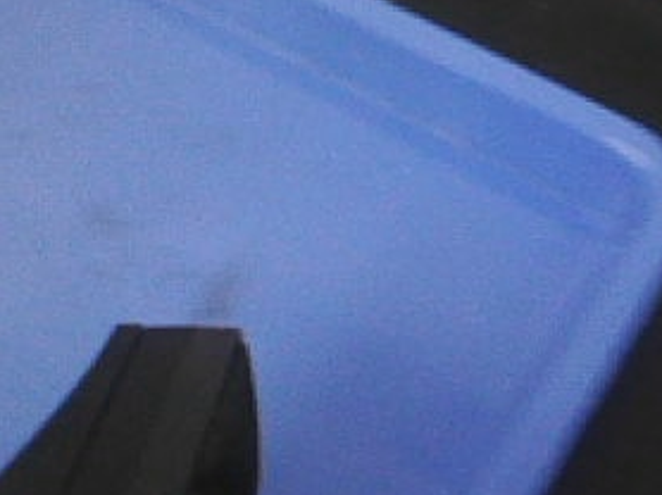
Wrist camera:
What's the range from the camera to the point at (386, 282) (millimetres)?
~406 mm.

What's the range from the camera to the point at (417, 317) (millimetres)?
~398 mm.

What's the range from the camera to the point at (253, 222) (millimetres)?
~422 mm.

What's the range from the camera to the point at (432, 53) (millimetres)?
~421 mm.

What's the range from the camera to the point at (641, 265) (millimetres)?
~371 mm.

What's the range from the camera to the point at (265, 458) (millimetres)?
~367 mm.

